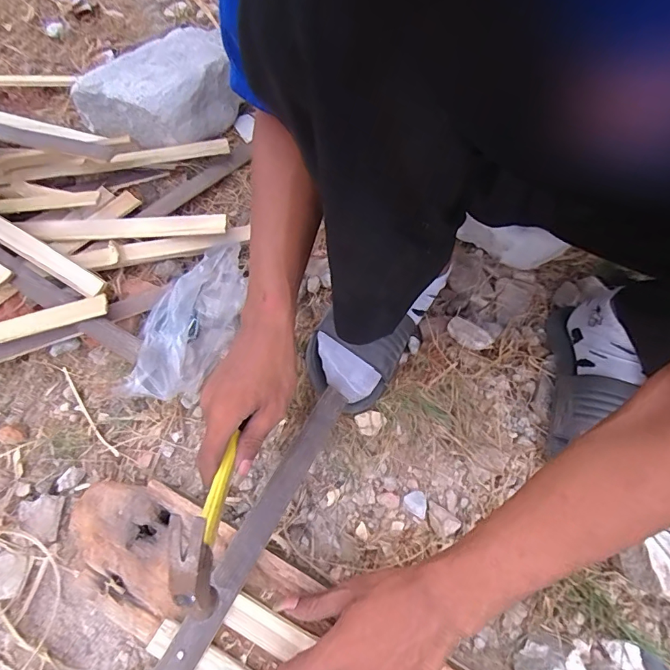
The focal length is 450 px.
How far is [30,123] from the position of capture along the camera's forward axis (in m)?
0.59

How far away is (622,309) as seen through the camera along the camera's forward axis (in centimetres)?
49.1

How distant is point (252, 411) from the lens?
0.36m

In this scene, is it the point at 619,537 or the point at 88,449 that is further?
the point at 88,449

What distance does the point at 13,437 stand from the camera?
483 millimetres

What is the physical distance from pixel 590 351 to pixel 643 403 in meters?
0.25

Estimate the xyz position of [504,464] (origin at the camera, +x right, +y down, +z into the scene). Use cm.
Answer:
(18.9, 14.4, 50.0)

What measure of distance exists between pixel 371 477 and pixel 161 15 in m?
0.96

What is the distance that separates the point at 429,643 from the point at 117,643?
0.30 m

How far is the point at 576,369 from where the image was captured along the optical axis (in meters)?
0.52

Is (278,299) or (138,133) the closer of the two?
(278,299)

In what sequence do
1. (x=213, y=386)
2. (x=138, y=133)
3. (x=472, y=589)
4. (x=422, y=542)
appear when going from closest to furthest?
(x=472, y=589) < (x=213, y=386) < (x=422, y=542) < (x=138, y=133)

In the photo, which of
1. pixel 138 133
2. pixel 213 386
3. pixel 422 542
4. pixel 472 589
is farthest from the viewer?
pixel 138 133

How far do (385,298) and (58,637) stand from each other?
43.7cm

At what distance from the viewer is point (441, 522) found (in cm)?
46.0

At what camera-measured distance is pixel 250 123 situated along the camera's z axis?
0.74 m

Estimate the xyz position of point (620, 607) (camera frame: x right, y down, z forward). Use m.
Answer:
(0.277, 0.265, 0.435)

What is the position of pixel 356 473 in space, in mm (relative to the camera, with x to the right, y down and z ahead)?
(23, 148, 480)

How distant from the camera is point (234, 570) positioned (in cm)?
38.5

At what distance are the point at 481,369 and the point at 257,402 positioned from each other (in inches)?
11.65

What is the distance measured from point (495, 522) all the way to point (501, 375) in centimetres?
26.0

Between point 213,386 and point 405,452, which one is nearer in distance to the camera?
point 213,386

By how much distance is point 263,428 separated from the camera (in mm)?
377
